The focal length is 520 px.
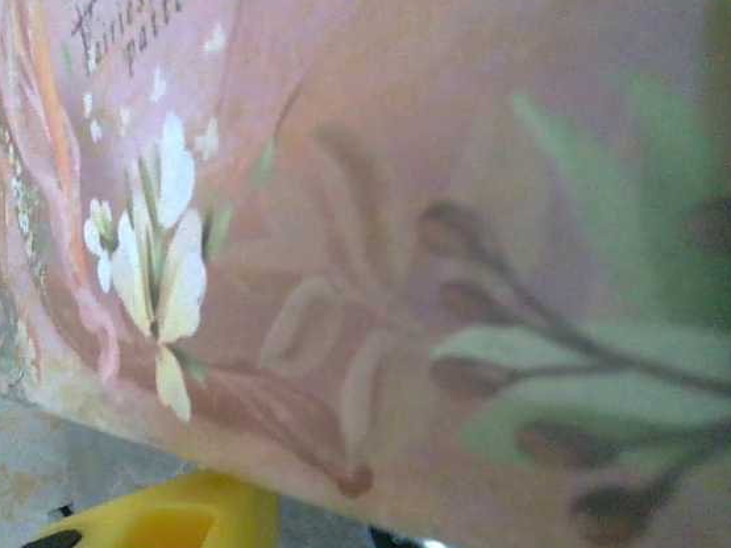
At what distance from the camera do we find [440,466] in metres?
0.053

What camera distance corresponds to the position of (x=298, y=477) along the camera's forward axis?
6.6cm

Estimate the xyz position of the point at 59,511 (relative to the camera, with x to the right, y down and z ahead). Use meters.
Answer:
(-0.323, 0.252, 0.528)

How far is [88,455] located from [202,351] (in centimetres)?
39.6

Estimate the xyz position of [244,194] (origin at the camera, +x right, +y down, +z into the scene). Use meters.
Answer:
(-0.014, -0.009, 0.060)

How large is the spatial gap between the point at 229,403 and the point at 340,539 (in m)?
0.135

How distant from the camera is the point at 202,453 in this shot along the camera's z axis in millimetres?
78

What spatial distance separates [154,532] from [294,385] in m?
0.031

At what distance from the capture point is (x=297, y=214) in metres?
0.056

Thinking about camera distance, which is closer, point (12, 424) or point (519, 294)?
point (519, 294)

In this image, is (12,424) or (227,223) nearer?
(227,223)

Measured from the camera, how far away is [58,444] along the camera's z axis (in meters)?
0.524

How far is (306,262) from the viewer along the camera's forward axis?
0.057 m

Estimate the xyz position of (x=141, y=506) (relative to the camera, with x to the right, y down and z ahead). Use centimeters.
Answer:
(-3.1, 3.2, 6.9)

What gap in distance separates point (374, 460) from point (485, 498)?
0.013 m

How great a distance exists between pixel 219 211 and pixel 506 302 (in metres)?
0.036

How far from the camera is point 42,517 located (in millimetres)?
518

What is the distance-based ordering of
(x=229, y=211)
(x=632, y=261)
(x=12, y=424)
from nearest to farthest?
1. (x=632, y=261)
2. (x=229, y=211)
3. (x=12, y=424)

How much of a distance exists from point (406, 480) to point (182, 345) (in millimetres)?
38

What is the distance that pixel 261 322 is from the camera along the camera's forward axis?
0.205 ft

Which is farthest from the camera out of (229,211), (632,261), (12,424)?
(12,424)

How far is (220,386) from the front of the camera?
70 mm

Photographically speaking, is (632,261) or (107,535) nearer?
(632,261)
